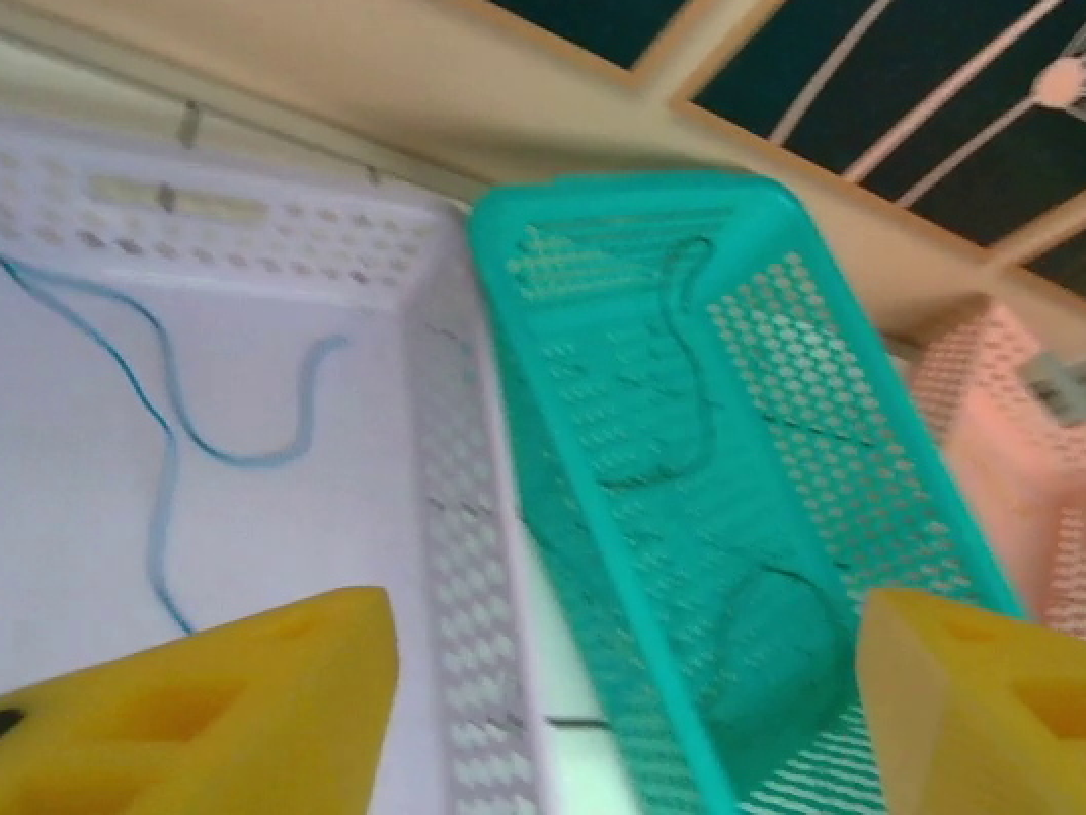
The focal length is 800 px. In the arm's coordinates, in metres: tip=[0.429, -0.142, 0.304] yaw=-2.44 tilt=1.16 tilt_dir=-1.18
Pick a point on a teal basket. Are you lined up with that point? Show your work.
Teal basket: at (730, 471)
Where the gripper would land if lowered vertically: (173, 797)
Gap right in the picture ≈ 0.280 m
Gap up in the picture ≈ 0.199 m
Picture right, in the arm's axes = (cos(yaw), sin(yaw)) = (cos(-2.44), sin(-2.44)) = (-0.764, -0.645)
Picture up, in the arm's axes = (-sin(yaw), cos(yaw)) = (0.645, -0.764)
Move = gap right * picture right + gap up * picture up = 0.280 * (-0.764, -0.645) + 0.199 * (0.645, -0.764) = (-0.086, -0.333) m
Target = tip + move = (0.429, -0.142) + (-0.086, -0.333) = (0.343, -0.475) m
Distance to move = sqrt((-0.086)^2 + (-0.333)^2) = 0.344 m
Lined up (within 0.02 m)? 0.344 >= 0.02, so no
